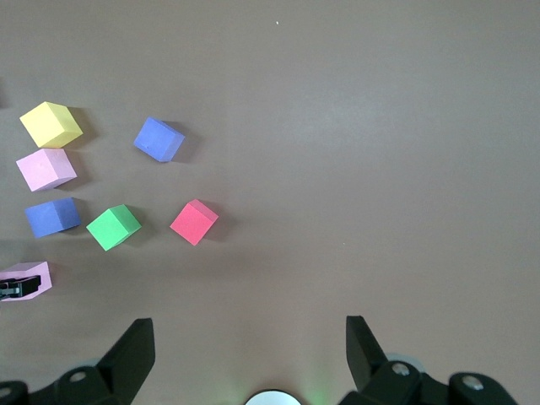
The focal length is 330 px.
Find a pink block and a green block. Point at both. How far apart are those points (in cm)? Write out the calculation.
Pink block: at (194, 221), depth ≈ 61.4 cm
Green block: at (116, 224), depth ≈ 61.9 cm
Difference across the image ≈ 15.0 cm
Depth difference = 61.9 - 61.4 = 0.5 cm
Distance = sqrt(difference across the image^2 + depth difference^2) = sqrt(15.0^2 + 0.5^2) = 15.0 cm
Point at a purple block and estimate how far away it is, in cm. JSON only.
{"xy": [23, 270], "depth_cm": 65.0}
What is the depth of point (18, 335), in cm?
72.4
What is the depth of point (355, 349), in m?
0.136
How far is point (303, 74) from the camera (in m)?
0.630
